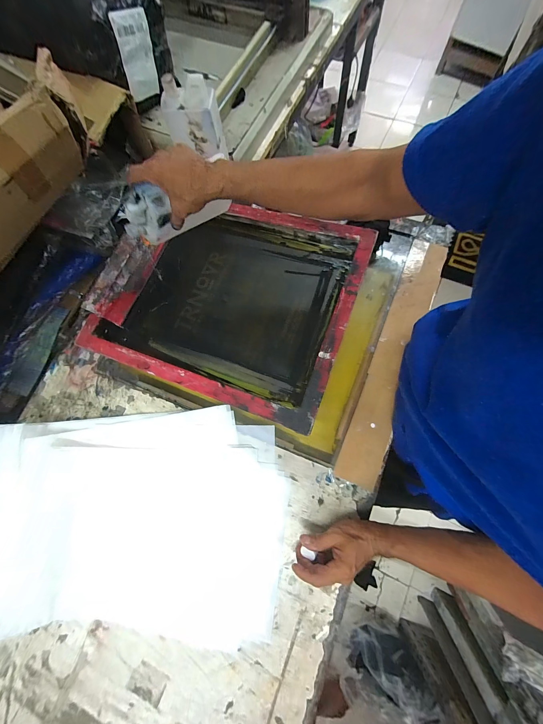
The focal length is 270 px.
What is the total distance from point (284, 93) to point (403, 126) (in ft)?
4.64

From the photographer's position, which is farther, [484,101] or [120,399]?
[120,399]

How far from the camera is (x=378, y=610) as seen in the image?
106.0 cm

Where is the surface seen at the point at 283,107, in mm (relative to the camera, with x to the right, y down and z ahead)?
(36, -744, 791)

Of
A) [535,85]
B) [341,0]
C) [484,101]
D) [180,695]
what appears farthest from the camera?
[341,0]

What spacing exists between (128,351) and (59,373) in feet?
0.60

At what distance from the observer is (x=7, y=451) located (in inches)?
17.91

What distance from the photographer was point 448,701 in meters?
0.75

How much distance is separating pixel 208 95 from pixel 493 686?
1541 millimetres

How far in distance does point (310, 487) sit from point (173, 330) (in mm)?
410

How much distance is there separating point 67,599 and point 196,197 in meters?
0.65

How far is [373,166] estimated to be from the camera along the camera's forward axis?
1.111ft

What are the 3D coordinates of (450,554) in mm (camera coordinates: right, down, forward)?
(236, 253, 356)

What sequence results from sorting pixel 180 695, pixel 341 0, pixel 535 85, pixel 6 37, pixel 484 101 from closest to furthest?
pixel 535 85
pixel 484 101
pixel 180 695
pixel 6 37
pixel 341 0

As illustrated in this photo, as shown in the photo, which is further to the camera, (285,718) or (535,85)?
(285,718)

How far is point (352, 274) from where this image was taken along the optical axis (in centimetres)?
50.5

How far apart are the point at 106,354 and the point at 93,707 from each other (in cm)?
57.5

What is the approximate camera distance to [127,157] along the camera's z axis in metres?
0.75

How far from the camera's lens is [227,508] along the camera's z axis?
498 mm

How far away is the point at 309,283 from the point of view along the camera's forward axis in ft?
1.79

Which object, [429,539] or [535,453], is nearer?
[535,453]

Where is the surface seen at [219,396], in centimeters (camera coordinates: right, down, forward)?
(-9.2, 6.1, 48.0)

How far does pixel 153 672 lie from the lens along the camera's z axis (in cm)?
43.7
